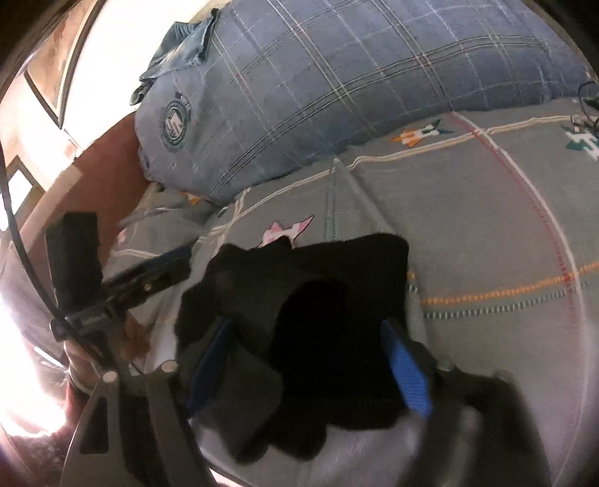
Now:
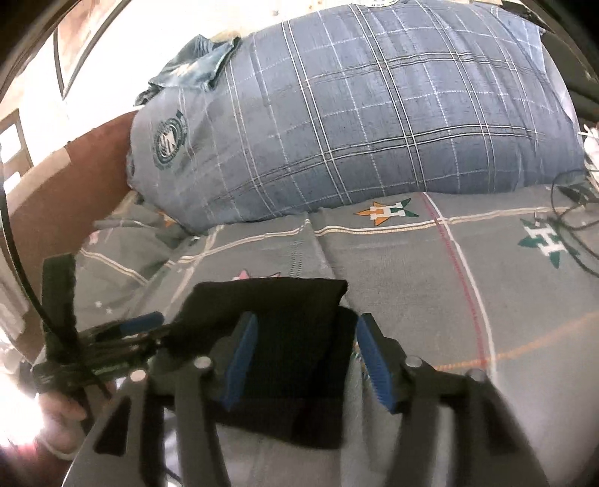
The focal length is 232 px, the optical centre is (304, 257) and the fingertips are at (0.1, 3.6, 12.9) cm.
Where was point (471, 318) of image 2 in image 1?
[543, 227]
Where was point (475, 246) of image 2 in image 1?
[523, 151]
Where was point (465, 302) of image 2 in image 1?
[532, 210]
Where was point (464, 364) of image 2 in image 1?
[548, 282]
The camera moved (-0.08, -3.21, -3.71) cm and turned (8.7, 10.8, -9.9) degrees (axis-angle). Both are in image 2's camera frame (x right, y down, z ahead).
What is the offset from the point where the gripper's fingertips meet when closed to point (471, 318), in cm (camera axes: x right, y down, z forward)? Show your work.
In image 1: (543, 227)
Lens distortion: too large to triangulate
Estimated depth ≈ 16.6 cm
Right of the camera ≈ 15.2 cm
Down from the camera ≈ 5.6 cm
From the fingertips = (right, down, depth) − fingertips = (15.2, 5.6, 16.6) − (0.1, 3.6, 12.9) = (15.1, 2.0, 3.7) cm
Is that point where the fingertips would close? no
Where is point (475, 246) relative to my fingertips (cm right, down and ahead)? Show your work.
In image 1: (523, 151)
Lens distortion: too large to triangulate
Estimated depth ≈ 22.1 cm
Right of the camera ≈ 20.4 cm
Down from the camera ≈ -1.3 cm
From the fingertips = (right, down, depth) − fingertips = (20.4, -1.3, 22.1) − (0.1, 3.6, 12.9) = (20.3, -4.9, 9.2) cm
Is that point where the fingertips would close? no
